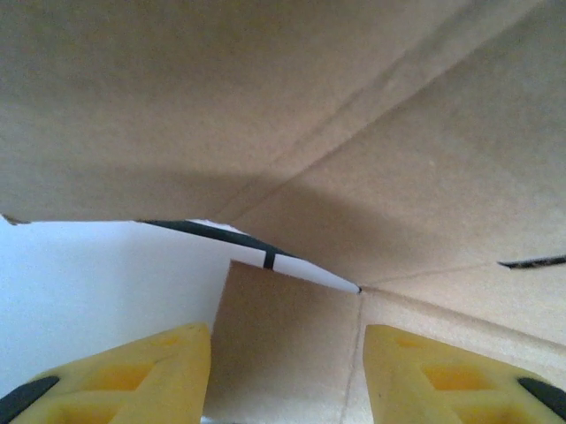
the spot at (90, 315) depth = 0.102 meters
farther one between the spot at (58, 238) and the spot at (187, 396) = The spot at (58, 238)
the spot at (103, 340) camera depth = 0.102 meters
the spot at (384, 318) z distance from camera = 0.123 meters
the spot at (482, 380) z distance from camera = 0.066 meters
the spot at (198, 364) camera distance = 0.082 meters
